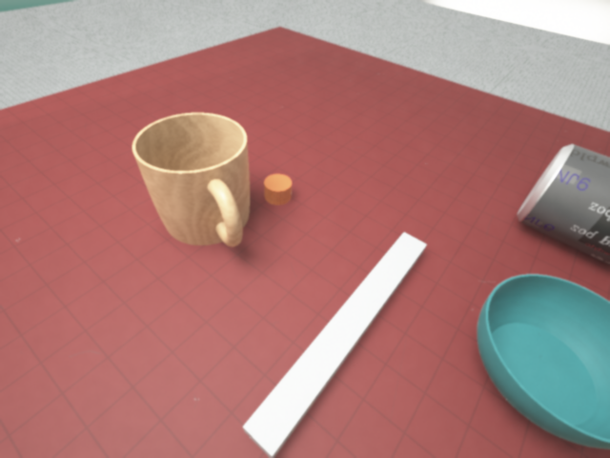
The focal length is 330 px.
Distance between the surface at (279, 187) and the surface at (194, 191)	8.2 centimeters
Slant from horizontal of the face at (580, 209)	71°
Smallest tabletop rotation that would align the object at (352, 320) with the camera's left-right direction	51°
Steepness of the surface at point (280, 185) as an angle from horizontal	1°
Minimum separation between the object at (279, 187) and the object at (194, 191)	1.5 centimeters
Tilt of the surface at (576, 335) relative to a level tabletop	52°
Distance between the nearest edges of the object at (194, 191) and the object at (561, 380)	14.3 centimeters
